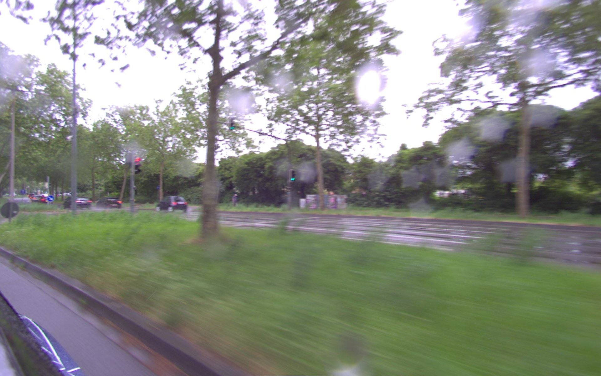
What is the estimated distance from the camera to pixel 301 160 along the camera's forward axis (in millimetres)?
29440

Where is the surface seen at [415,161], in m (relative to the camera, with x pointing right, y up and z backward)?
(9.14, 1.86, -23.77)

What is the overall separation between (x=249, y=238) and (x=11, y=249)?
5825 mm

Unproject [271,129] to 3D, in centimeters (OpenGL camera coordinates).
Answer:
(-204, 458, -2580)

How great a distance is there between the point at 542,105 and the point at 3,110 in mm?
48997

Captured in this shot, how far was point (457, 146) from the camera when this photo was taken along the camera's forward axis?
765 inches

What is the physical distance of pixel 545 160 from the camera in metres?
18.0

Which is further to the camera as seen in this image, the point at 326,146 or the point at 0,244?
the point at 326,146

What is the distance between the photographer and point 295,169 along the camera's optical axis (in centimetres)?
2524

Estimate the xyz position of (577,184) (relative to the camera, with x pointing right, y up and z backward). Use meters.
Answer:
(16.62, 0.13, -18.47)

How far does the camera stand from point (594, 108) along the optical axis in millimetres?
16882

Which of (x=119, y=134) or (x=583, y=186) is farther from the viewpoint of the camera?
(x=119, y=134)

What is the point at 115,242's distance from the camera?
833cm

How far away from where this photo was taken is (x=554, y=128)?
18709 mm

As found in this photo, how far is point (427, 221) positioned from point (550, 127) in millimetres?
10137

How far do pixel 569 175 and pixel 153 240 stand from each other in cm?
2301

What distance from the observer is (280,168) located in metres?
31.1

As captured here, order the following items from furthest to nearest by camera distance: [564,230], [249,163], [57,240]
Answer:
[249,163] > [564,230] > [57,240]

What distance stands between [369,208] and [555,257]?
21.9 m

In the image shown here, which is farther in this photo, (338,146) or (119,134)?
(119,134)

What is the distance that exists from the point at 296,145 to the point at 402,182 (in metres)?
8.89

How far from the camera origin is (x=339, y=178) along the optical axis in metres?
29.5

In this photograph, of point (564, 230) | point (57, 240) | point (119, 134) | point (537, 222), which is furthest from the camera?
point (119, 134)
